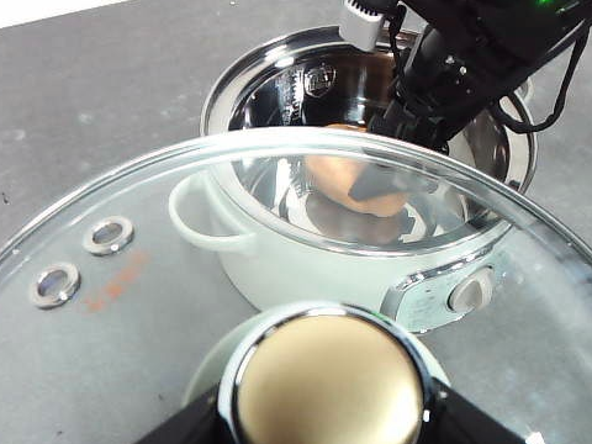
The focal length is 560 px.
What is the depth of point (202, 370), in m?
0.138
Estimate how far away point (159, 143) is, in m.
0.578
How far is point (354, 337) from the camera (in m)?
0.114
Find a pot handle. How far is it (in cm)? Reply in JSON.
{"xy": [237, 243], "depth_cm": 36.7}
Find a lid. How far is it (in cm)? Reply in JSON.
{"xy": [73, 344], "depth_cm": 44.6}
